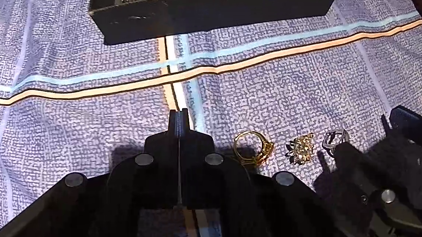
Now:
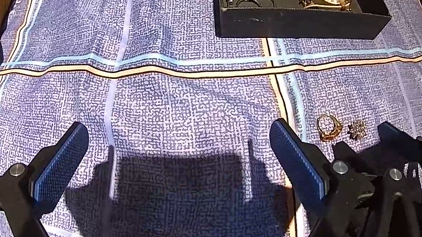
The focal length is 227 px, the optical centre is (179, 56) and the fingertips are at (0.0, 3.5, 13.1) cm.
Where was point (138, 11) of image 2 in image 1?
[32, 30]
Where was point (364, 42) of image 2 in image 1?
[310, 21]
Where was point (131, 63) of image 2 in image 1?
[19, 88]
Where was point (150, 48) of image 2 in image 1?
[33, 70]
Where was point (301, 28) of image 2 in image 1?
[202, 16]
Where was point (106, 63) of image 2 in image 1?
[3, 89]
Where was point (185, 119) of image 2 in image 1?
[62, 148]
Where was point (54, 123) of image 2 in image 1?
out of view
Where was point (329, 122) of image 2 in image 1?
[254, 141]
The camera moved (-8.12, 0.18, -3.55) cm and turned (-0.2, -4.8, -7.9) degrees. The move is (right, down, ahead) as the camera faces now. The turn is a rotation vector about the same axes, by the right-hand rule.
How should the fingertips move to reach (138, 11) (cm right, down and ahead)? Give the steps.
In image 1: (32, 30)
Lens distortion: too large to triangulate
Depth ≈ 23.8 cm
Right of the camera = (x - centre x) × depth / focal length = (138 - 179) × 23.8 / 227 = -4.3 cm
Down from the camera = (y - centre y) × depth / focal length = (11 - 56) × 23.8 / 227 = -4.7 cm
From the fingertips = (right, down, depth) - fingertips = (-4.3, -4.7, 23.8) - (0.0, 3.5, 13.1) = (-4.3, -8.2, 10.7) cm
If I closed now, would that point be between the fingertips? no
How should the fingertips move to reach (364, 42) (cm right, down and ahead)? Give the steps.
In image 1: (310, 21)
Lens distortion: too large to triangulate
Depth ≈ 19.5 cm
Right of the camera ≈ 21.1 cm
Down from the camera ≈ -1.6 cm
From the fingertips = (right, down, depth) - fingertips = (21.1, -1.6, 19.5) - (0.0, 3.5, 13.1) = (21.1, -5.1, 6.4) cm
If I closed now, would that point be between the fingertips? no
